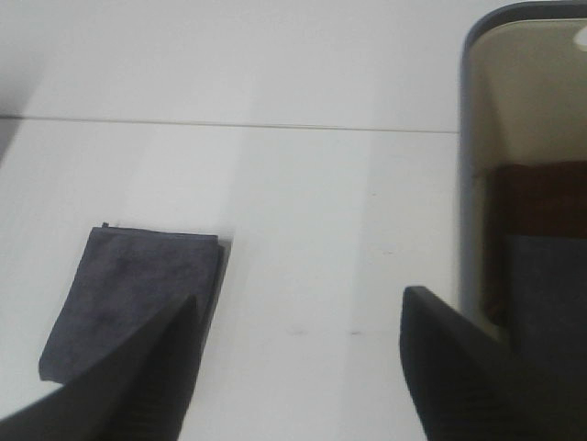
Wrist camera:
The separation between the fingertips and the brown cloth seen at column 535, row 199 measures 39.0 centimetres.
